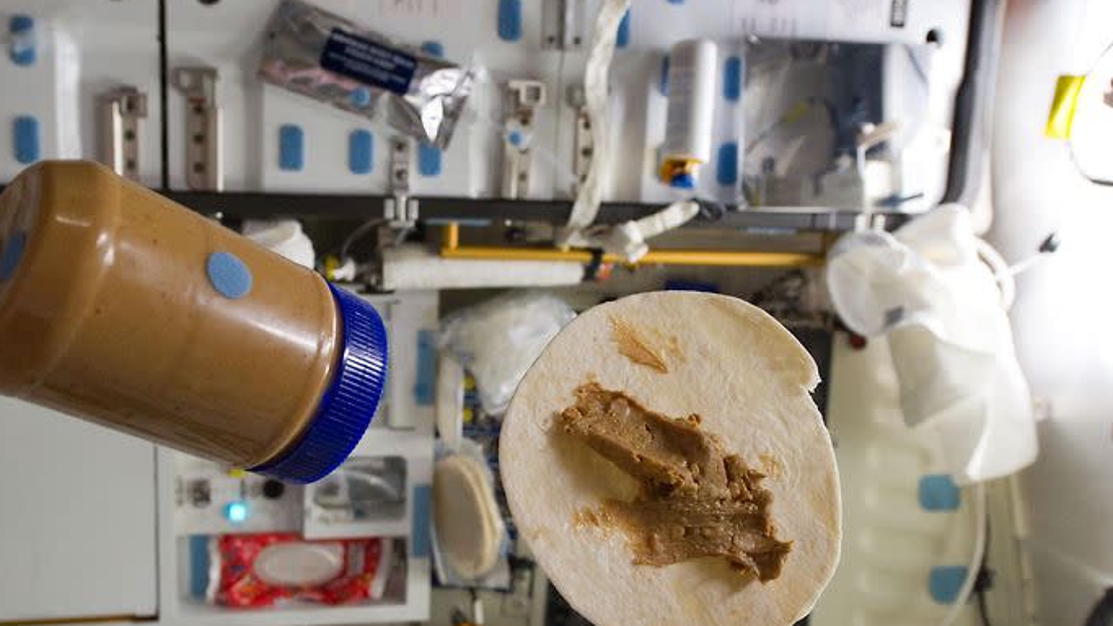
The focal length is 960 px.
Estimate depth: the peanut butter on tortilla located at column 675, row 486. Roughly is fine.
approx. 42 cm
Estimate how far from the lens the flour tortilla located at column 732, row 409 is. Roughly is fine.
approx. 43 cm
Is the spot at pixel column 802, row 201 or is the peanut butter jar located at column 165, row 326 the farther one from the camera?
the spot at pixel column 802, row 201
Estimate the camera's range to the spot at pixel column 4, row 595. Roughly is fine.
approx. 84 cm
